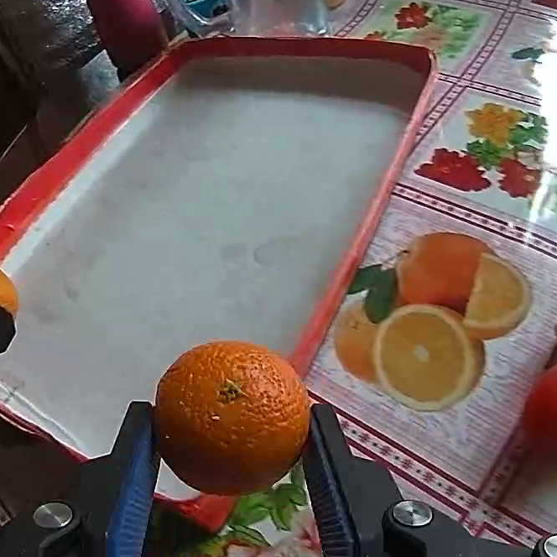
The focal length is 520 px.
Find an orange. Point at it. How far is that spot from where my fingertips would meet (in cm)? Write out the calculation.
Where the fingertips would meet: at (231, 425), depth ≈ 12.9 cm
Orange: at (230, 404), depth ≈ 10.5 cm
Forward = object depth - fingertip depth = 10.5 - 12.9 = -2.4 cm
Right of the fingertips ≈ 0.0 cm
Down from the fingertips ≈ -1.2 cm
Straight-line distance = sqrt(forward^2 + right^2 + down^2) = sqrt((-2.4)^2 + 0.0^2 + (-1.2)^2) = 2.7 cm
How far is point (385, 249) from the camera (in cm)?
23.3
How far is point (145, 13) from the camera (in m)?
0.498
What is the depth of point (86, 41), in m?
0.728
